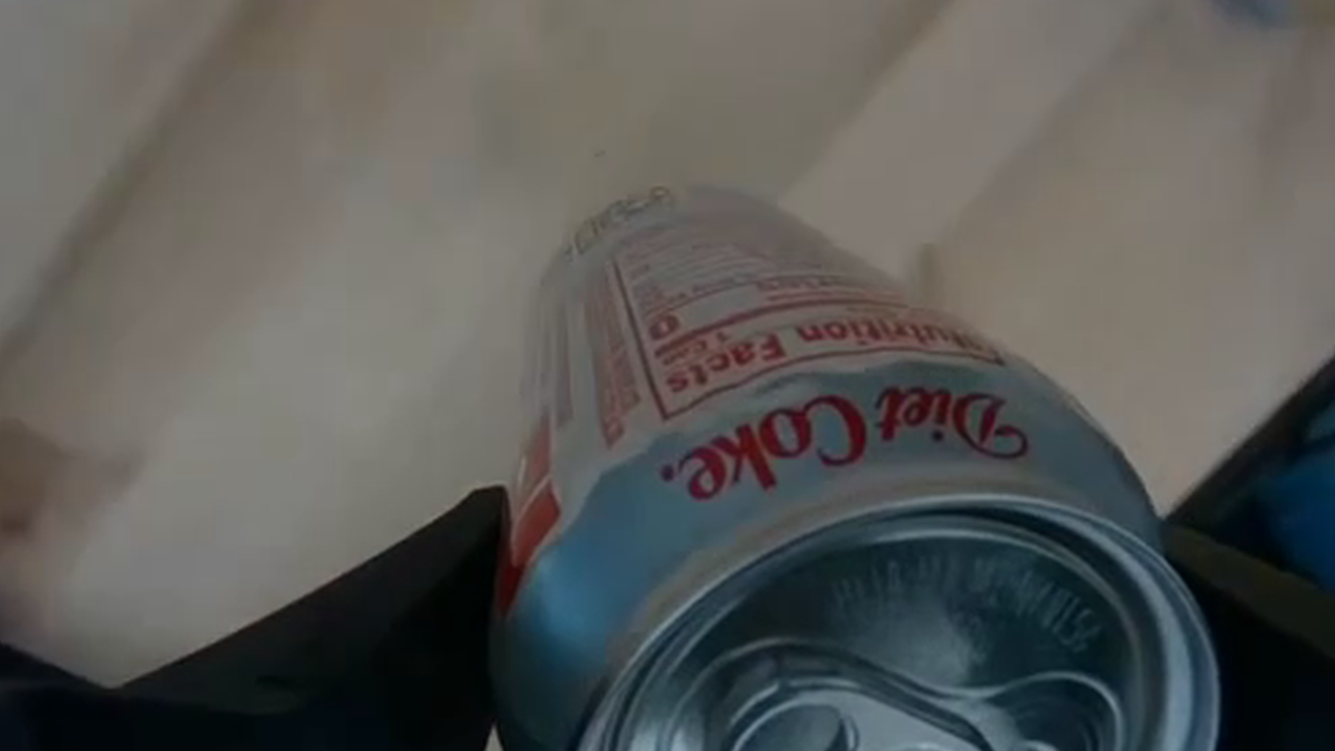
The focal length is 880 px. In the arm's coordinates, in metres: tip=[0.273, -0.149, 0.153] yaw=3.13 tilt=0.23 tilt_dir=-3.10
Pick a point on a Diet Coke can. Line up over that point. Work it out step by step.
Diet Coke can: pixel (814, 571)
Going straight down, the gripper lands at: (821, 545)
Offset right in the picture: about -0.014 m
Offset up in the picture: about 0.021 m, after correcting for the viewing angle (in raw pixels, the point is below the landing spot)
Picture right, in the arm's axes = (cos(yaw), sin(yaw)) = (cos(3.13), sin(3.13)) = (-1.000, 0.012)
Picture up, in the arm's axes = (-sin(yaw), cos(yaw)) = (-0.012, -1.000)
Move = offset right * picture right + offset up * picture up = -0.014 * (-1.000, 0.012) + 0.021 * (-0.012, -1.000) = (0.014, -0.021) m
Goal = tip + move = (0.273, -0.149) + (0.014, -0.021) = (0.287, -0.170) m
Distance to move = sqrt(0.014^2 + (-0.021)^2) = 0.025 m
Lined up before moving (within 0.02 m)? 0.025 >= 0.02, so no
